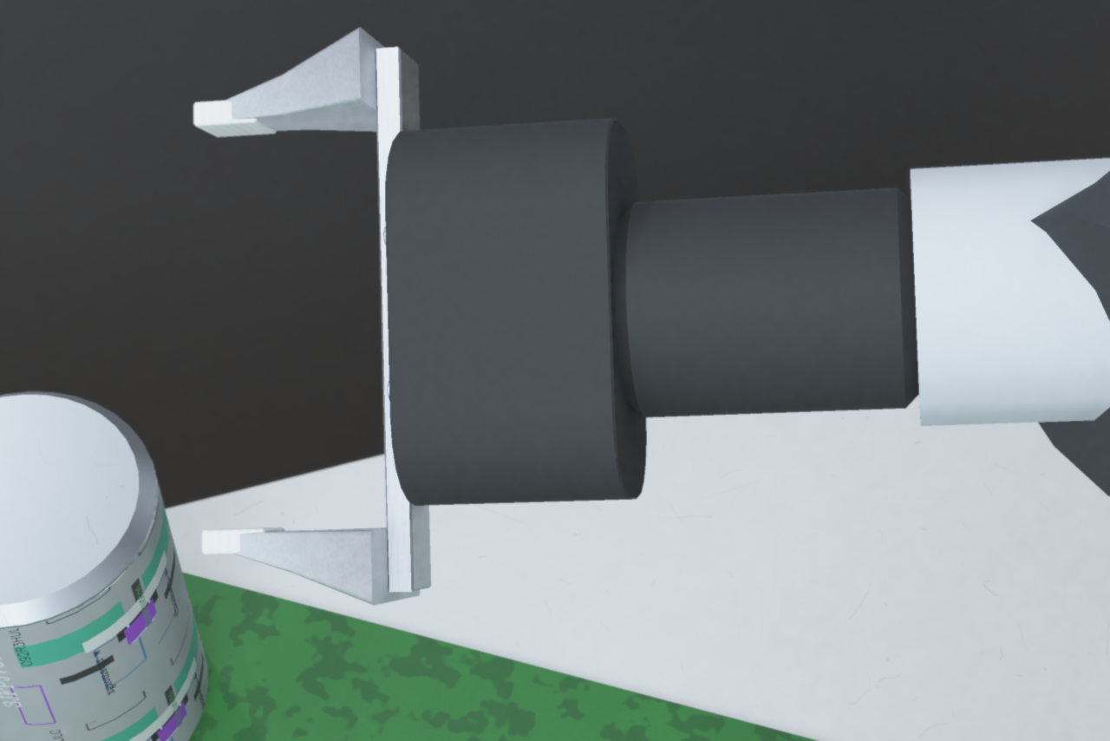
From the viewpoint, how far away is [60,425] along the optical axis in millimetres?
550

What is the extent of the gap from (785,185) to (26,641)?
0.58m

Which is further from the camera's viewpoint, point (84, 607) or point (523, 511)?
point (523, 511)

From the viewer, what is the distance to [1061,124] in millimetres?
1049

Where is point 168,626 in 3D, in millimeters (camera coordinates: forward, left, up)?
(568, 107, -71)

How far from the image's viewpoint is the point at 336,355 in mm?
1017

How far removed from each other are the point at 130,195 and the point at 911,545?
1.305 ft

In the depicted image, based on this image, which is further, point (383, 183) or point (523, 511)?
point (523, 511)

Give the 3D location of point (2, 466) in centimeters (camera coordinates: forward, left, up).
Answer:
(54.2, 14.6, -2.5)

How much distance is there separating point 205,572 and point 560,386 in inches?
9.86

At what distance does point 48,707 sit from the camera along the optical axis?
552mm

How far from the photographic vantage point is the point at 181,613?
0.58m

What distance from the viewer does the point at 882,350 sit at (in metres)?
0.43

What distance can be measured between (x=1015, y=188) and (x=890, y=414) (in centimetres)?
26.7

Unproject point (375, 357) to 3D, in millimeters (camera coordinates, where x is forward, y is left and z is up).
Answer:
(1027, 90, 6)

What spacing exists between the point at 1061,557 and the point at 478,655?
0.620ft

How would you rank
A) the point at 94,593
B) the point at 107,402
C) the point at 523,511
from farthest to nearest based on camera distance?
1. the point at 107,402
2. the point at 523,511
3. the point at 94,593

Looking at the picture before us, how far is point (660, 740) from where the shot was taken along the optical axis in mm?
616

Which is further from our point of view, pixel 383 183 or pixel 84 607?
pixel 84 607

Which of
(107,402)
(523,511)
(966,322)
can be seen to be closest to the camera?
(966,322)

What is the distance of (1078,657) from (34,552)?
1.040 feet

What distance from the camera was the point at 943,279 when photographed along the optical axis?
0.42m

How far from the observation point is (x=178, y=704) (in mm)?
593
